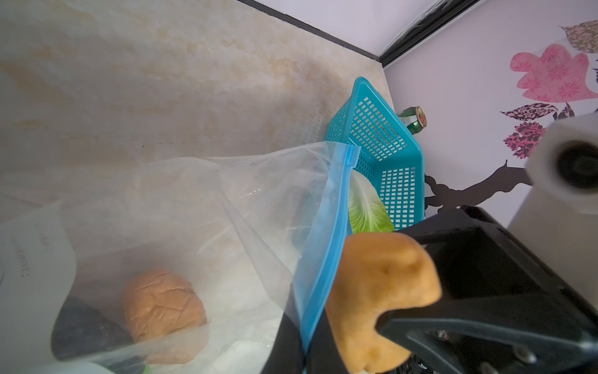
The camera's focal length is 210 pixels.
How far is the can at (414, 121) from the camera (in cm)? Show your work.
Physical span ≈ 6.2 cm
Edge pixels: (407, 108), (420, 130)
Apparent span = √((420 - 407)² + (130 - 108)²) = 26 px
Depth = focal length · physical span / apparent span = 210 · 6.2 / 26 = 50.1 cm
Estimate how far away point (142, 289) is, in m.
0.170
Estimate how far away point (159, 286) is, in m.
0.176
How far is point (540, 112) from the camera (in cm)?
51.2
